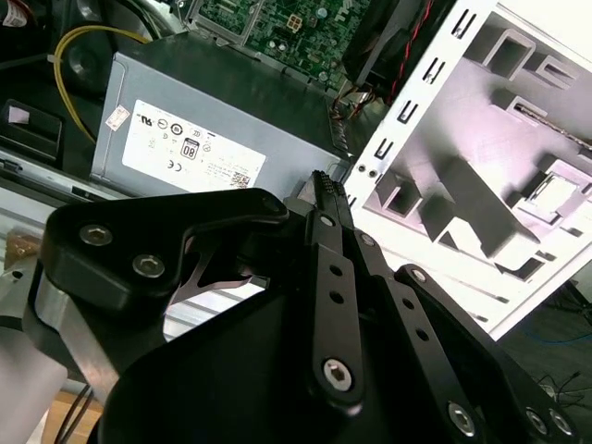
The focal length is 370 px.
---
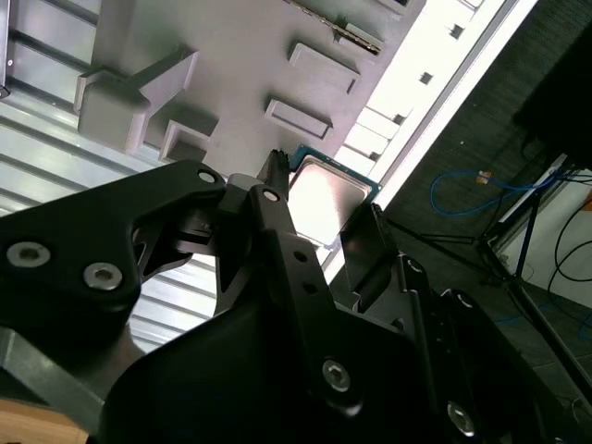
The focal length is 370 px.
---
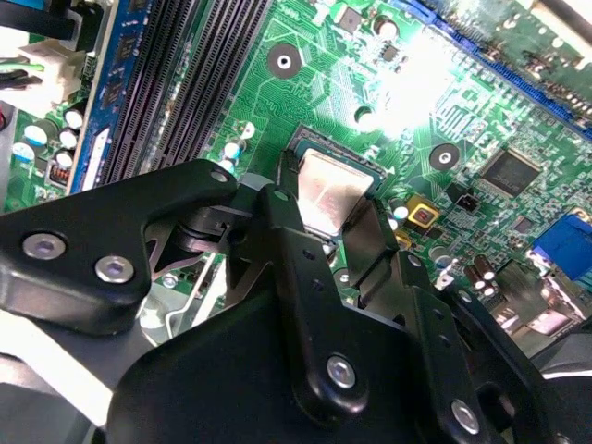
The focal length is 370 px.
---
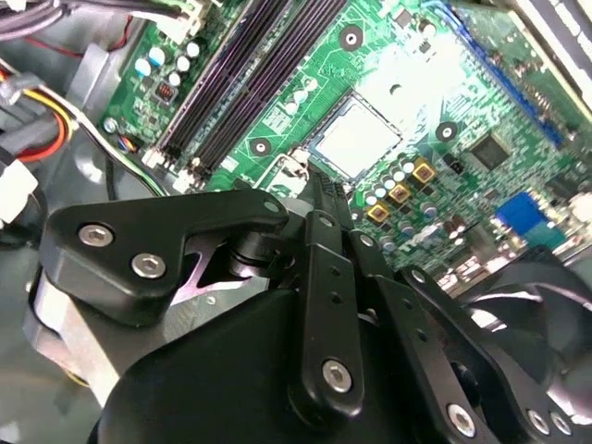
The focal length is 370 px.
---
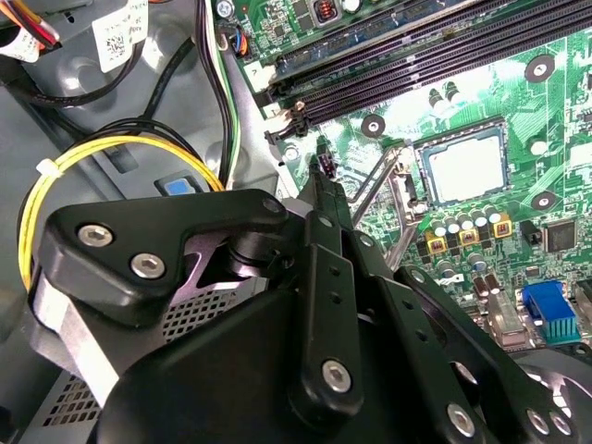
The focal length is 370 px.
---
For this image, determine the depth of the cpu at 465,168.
18.4cm
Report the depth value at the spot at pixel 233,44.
15.3cm
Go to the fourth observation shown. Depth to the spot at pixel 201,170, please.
21.2cm
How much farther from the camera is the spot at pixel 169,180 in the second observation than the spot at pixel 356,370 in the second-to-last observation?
3.3cm
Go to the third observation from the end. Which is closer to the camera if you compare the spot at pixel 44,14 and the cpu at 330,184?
The spot at pixel 44,14
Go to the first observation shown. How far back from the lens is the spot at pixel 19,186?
21.7cm
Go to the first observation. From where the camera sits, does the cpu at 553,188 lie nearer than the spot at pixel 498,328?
Yes
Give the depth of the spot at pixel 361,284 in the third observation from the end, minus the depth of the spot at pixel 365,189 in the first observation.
-7.4cm
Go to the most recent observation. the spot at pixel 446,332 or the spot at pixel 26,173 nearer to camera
The spot at pixel 446,332
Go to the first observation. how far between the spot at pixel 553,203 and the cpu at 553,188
1.7cm
